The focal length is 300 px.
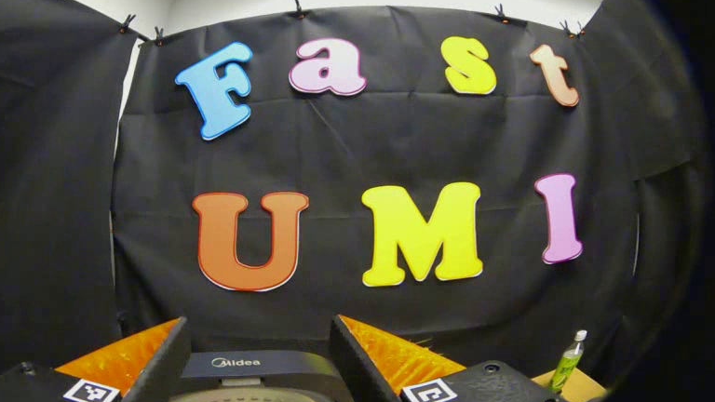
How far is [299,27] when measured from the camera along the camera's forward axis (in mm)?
837

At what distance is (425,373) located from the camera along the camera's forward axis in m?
0.092

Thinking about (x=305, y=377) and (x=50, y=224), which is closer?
(x=305, y=377)

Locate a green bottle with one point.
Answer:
(568, 362)

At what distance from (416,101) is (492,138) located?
0.864 feet

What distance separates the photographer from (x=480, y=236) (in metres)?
0.796

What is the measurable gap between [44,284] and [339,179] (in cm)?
87.1

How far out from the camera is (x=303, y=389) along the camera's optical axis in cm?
19.2

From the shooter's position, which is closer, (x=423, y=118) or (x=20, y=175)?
(x=20, y=175)

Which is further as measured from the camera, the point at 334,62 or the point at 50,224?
the point at 334,62

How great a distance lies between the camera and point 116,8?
0.843m

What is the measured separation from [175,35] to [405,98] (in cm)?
86.6

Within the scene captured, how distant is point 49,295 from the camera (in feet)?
1.326

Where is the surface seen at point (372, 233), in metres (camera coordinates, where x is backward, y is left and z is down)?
(-0.789, -0.043, 0.096)

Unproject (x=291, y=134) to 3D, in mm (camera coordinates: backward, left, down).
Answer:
(-799, 178, -213)

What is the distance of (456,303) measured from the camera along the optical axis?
2.511ft

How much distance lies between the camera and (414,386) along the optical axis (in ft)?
0.256

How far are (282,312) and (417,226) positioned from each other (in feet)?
1.448
